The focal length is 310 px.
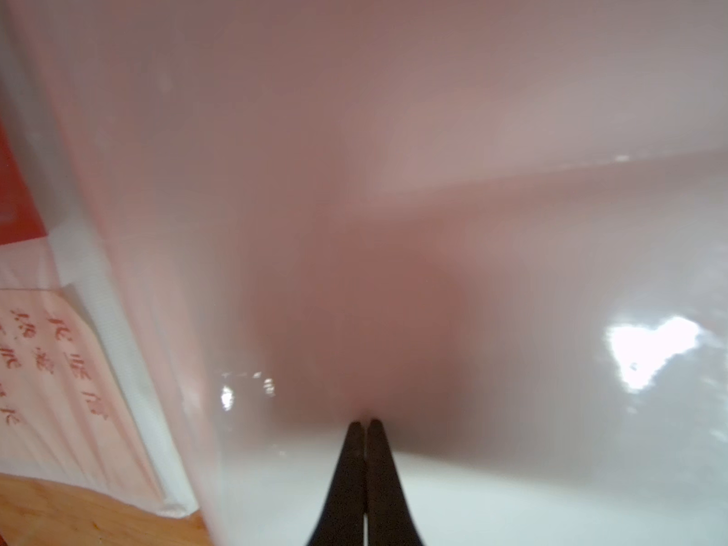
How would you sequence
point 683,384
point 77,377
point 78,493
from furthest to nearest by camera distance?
point 78,493, point 77,377, point 683,384

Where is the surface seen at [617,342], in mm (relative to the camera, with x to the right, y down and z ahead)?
(57, 15, 69)

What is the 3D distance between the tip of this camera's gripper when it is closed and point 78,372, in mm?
124

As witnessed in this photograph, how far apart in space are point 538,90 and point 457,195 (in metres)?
0.023

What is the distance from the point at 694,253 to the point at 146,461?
0.640 ft

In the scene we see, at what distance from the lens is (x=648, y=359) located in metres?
0.068

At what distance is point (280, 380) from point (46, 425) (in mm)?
144

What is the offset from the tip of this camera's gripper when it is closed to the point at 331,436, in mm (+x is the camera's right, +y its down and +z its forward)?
(-10, 4, 10)

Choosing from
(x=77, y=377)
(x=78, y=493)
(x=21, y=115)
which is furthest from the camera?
(x=78, y=493)

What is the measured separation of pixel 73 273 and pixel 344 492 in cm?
11.7

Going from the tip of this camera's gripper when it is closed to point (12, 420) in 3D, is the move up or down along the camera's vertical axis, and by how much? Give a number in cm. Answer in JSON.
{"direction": "down", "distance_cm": 2.4}

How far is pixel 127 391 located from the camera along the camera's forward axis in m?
0.124

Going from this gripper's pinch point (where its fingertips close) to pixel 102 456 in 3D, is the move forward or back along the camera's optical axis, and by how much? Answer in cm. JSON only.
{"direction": "forward", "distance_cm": 4.9}

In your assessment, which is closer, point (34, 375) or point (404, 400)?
point (404, 400)

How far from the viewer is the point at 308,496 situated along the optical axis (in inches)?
4.61

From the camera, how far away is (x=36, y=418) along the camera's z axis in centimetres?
15.3

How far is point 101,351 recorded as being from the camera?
12.0cm

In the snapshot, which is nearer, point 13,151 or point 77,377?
point 13,151

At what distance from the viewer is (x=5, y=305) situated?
0.127 metres

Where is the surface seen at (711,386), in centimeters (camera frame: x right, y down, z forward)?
(7.3, 2.2, 6.5)

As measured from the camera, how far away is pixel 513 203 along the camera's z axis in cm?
6.5

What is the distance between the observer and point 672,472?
7.6 centimetres

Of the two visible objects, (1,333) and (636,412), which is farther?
(1,333)

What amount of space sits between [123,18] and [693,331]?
14.5 cm

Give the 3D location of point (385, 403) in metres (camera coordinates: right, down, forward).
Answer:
(0.007, 0.038, 0.096)

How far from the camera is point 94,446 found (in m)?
0.145
